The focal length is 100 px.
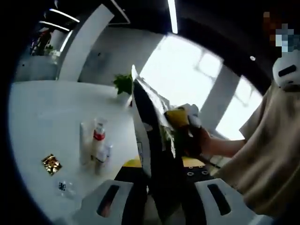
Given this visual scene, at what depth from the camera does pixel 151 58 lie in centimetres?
214.0

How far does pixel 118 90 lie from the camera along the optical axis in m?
0.894

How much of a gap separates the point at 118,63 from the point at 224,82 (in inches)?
107.26

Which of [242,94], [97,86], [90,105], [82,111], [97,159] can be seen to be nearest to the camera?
[97,159]

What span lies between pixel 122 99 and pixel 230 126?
2457mm

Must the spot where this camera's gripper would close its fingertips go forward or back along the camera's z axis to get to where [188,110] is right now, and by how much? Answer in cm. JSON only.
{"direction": "forward", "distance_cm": 13.3}

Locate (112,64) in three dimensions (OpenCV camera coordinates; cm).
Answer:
(-127.7, -137.3, 224.8)

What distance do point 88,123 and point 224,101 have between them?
250.0 cm

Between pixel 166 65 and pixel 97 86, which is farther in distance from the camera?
pixel 166 65

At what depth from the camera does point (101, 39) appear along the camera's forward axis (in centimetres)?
202.6

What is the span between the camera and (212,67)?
1.929m

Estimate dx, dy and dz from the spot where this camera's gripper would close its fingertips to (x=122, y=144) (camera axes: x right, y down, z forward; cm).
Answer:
(-17.9, 9.2, 32.2)

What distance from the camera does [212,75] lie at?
1.968 m

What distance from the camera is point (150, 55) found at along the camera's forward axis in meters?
2.133

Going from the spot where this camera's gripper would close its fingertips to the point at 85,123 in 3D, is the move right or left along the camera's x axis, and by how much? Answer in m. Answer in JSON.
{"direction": "left", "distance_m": 0.157}

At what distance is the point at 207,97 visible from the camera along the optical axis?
2063 mm

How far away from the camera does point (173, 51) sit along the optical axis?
80.06 inches

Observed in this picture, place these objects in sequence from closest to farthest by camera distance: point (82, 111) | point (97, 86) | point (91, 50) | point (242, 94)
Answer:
point (82, 111) < point (97, 86) < point (242, 94) < point (91, 50)

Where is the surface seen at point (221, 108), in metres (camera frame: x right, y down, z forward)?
(1.479, -0.170, 2.023)

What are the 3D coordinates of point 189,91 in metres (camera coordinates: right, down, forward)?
(0.668, -0.542, 2.133)

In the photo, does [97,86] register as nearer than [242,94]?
Yes

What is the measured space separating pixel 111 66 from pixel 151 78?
121.7 centimetres

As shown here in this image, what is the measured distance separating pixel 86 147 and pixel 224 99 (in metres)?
2.522

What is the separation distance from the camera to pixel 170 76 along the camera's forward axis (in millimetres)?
2152

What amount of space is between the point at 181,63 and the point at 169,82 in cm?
56.5

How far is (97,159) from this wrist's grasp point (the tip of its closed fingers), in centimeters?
19.7

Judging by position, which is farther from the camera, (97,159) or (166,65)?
(166,65)
